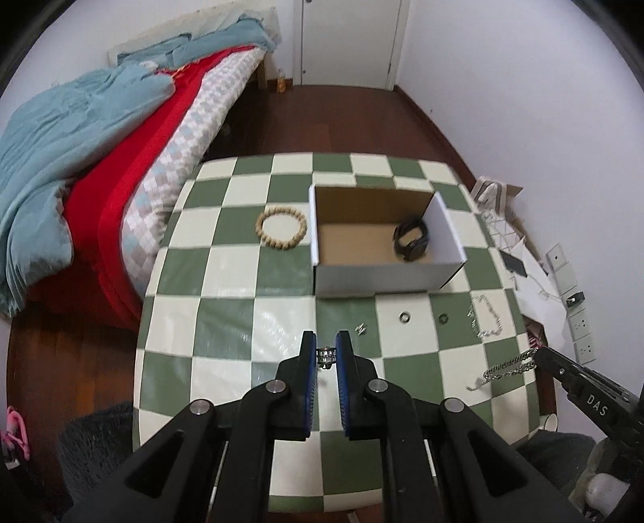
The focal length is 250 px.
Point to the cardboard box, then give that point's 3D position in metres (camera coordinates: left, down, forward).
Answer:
(382, 277), at (-0.067, 0.005, 0.274)

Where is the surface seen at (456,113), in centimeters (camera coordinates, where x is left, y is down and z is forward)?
(-78.1, -94.2, 107.8)

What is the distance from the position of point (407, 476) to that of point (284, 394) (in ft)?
0.15

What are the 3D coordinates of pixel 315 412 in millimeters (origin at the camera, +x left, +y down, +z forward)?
(9, 150, 236)

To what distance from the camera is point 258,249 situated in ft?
1.09

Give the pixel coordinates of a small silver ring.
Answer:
(326, 355)

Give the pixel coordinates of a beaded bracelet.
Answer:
(282, 228)

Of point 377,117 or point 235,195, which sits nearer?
point 235,195

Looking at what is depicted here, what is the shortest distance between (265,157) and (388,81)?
213.8 centimetres

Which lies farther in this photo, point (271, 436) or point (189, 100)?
point (189, 100)

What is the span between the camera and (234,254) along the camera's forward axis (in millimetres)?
328

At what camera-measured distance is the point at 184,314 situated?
0.28 metres

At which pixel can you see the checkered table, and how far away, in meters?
(226,289), 0.301 meters

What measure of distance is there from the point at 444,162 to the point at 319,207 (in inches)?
50.63

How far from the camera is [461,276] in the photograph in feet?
1.08

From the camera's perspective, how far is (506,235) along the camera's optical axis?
0.72m

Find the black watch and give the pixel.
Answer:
(411, 240)

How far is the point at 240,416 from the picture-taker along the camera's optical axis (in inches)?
2.44

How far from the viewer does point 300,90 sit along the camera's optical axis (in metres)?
1.66

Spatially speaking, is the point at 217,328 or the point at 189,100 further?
the point at 189,100

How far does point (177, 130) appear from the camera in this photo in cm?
48.1

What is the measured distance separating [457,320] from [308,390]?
0.942 ft
